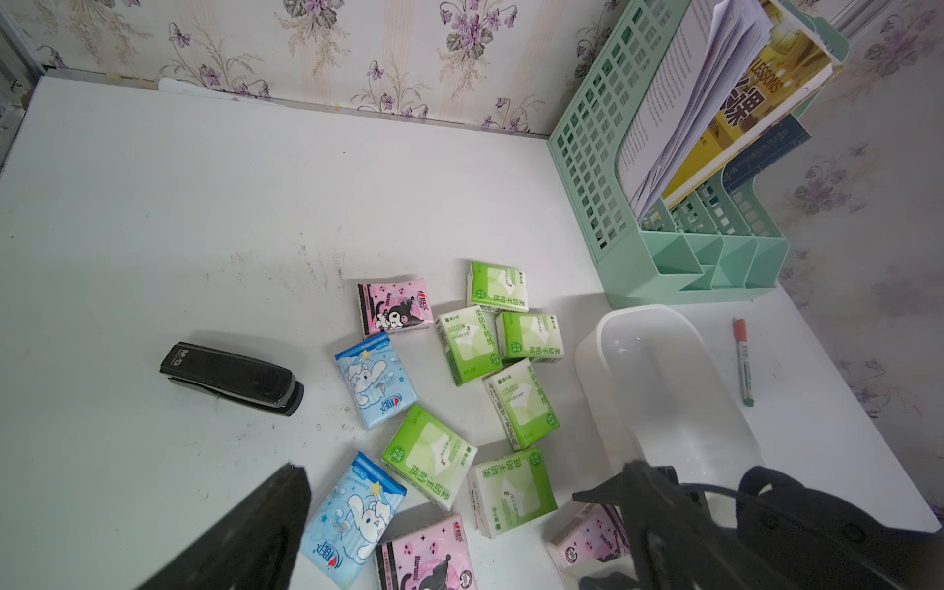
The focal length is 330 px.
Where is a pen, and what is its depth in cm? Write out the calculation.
Location: (744, 364)
Endpoints: (738, 319), (747, 406)
Apparent size = sqrt((747 - 738)**2 + (406 - 319)**2) = 87 px
True size ~ 13.9 cm
Distance = focal length * true size / apparent size = 330 * 13.9 / 87 = 52.7 cm
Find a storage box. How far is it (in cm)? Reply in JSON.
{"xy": [665, 387], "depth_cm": 43.8}
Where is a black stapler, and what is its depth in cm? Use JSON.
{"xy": [232, 379], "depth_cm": 26.7}
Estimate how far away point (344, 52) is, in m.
0.471
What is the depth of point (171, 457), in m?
0.267
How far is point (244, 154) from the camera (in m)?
0.413
